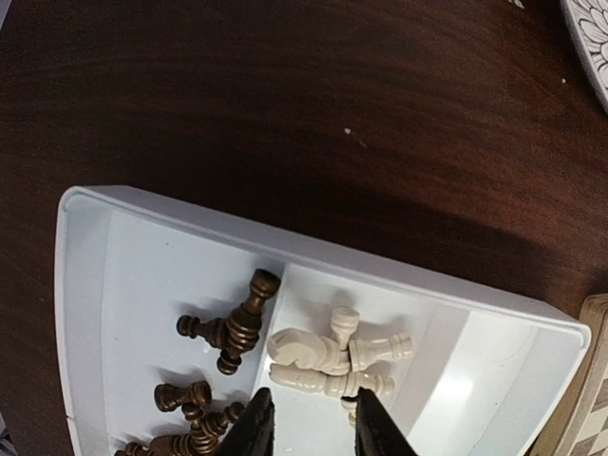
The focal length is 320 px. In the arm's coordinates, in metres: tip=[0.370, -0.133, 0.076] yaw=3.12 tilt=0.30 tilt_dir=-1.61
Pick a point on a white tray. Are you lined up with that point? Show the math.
White tray: at (144, 258)
Going straight down, the gripper lands at: (315, 347)
Offset right in the image ≈ -0.089 m
Offset up in the image ≈ 0.034 m
Image right, in the arm's axes = (cos(yaw), sin(yaw)) = (cos(3.12), sin(3.12)) = (-1.000, 0.022)
Image up, in the arm's axes = (-sin(yaw), cos(yaw)) = (-0.022, -1.000)
Move = offset right × image right + offset up × image up = -0.089 × (-1.000, 0.022) + 0.034 × (-0.022, -1.000) = (0.088, -0.036) m
Goal = tip + move = (0.370, -0.133) + (0.088, -0.036) = (0.458, -0.169) m
Distance to move = √(0.088² + (-0.036)²) = 0.095 m
Lined up (within 0.02 m)? 0.095 ≥ 0.02, so no
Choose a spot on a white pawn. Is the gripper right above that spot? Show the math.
White pawn: at (393, 349)
Going straight down, the gripper lands at: (315, 347)
Offset right in the image ≈ 0.038 m
Offset up in the image ≈ -0.008 m
Image right, in the arm's axes = (cos(yaw), sin(yaw)) = (cos(3.12), sin(3.12)) = (-1.000, 0.022)
Image up, in the arm's axes = (-sin(yaw), cos(yaw)) = (-0.022, -1.000)
Move = offset right × image right + offset up × image up = 0.038 × (-1.000, 0.022) + (-0.008) × (-0.022, -1.000) = (-0.038, 0.009) m
Goal = tip + move = (0.370, -0.133) + (-0.038, 0.009) = (0.332, -0.124) m
Distance to move = √((-0.038)² + 0.009²) = 0.039 m
Lined up (within 0.02 m)? 0.039 ≥ 0.02, so no
